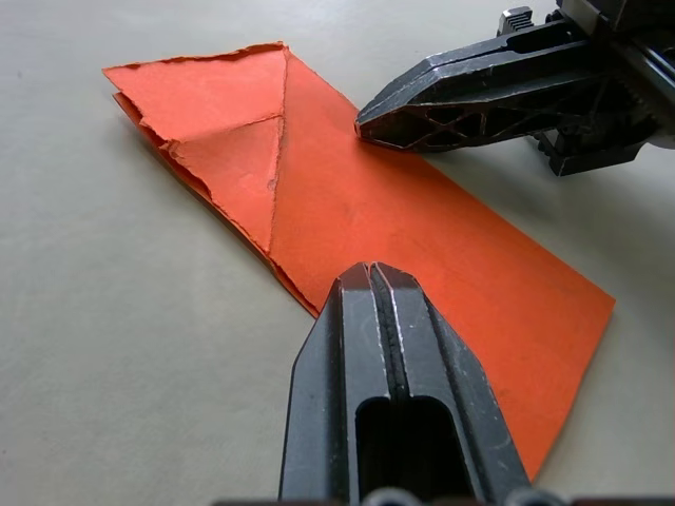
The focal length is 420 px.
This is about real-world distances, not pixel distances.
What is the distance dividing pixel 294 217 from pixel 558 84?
3.33 inches

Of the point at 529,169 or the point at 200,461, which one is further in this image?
the point at 529,169

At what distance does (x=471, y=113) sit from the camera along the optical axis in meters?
0.119

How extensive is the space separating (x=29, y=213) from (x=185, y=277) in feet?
0.140

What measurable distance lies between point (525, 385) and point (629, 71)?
0.089 metres

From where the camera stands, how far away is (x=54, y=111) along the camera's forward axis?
120mm

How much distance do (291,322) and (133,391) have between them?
3.6 cm

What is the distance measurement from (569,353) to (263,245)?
0.083 meters

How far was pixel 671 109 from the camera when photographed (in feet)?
0.343

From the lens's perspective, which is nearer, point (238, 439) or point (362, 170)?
point (238, 439)

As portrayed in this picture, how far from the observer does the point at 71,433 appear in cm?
7.7

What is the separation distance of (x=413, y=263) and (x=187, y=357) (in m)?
0.064

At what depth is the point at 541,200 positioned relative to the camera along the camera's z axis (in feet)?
0.483

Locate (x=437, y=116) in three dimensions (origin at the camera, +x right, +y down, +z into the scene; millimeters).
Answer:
(29, -40, 122)

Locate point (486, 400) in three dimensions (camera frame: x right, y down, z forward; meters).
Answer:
(0.022, 0.022, 0.060)

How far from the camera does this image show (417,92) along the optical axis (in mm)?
119

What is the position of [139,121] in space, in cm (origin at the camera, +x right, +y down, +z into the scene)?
(-5.7, -3.7, 11.8)

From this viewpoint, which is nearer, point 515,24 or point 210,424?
point 210,424

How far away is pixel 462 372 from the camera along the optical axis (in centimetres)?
6.3

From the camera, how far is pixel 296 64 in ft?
0.504

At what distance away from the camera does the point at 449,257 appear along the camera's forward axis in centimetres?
12.1
